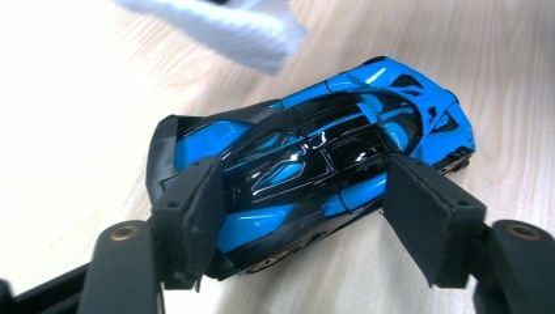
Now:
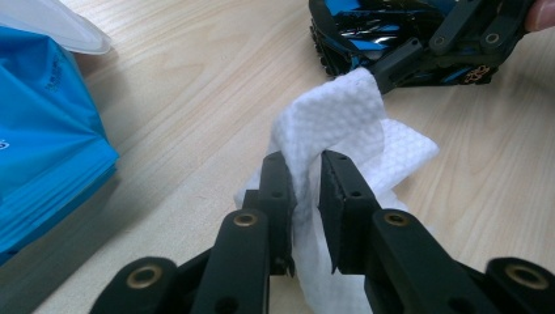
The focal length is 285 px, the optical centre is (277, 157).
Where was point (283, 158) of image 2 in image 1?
moved
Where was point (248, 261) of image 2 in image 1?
on the gripper
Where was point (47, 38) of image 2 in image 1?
out of view
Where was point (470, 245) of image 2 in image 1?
out of view
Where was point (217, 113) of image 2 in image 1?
out of view
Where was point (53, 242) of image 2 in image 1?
out of view
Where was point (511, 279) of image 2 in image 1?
on the gripper
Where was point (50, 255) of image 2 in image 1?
out of view
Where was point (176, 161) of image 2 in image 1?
out of view
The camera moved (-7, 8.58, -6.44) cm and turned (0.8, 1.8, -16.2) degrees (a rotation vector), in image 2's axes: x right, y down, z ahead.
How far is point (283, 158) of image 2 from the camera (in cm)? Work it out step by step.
In image 1: it moved, so can't triangulate
Depth by eye: about 9.9 cm
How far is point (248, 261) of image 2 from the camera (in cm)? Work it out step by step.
In image 1: it moves with the camera, so can't triangulate
Depth by eye: about 5.6 cm
